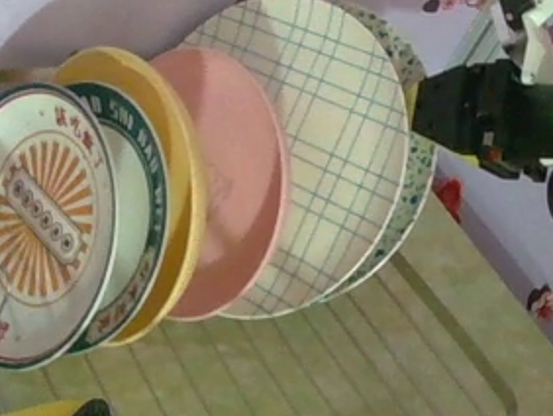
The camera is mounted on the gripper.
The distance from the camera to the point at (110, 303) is 486 mm.
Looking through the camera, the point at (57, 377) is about 558 mm away.
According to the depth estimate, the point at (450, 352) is 713 mm from the camera.
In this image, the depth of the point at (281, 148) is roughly 517 mm.
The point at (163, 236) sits 477 mm from the camera.
